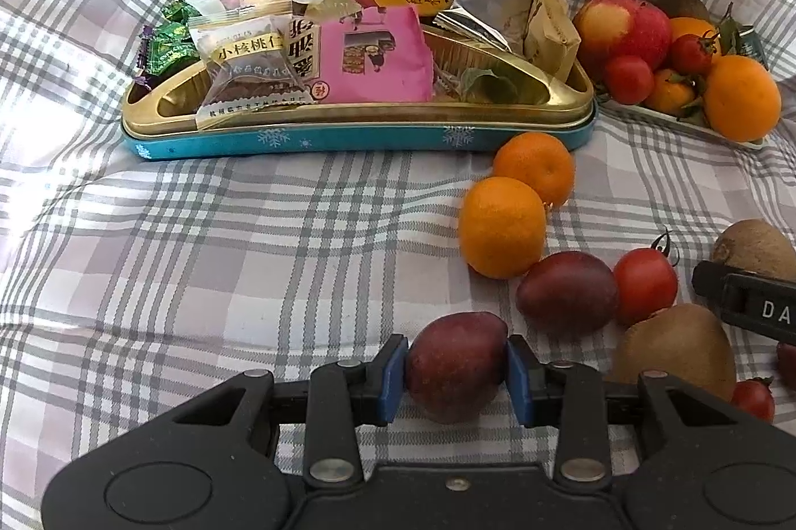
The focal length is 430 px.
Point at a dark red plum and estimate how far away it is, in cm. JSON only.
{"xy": [455, 365], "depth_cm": 13.1}
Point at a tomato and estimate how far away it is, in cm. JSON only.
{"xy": [643, 276], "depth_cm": 17.7}
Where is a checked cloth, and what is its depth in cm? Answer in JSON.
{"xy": [255, 245], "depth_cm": 18.5}
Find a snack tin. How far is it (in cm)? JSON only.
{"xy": [352, 139], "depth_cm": 21.5}
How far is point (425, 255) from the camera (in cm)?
19.4
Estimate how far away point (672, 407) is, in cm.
7.6
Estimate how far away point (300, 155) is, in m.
0.219
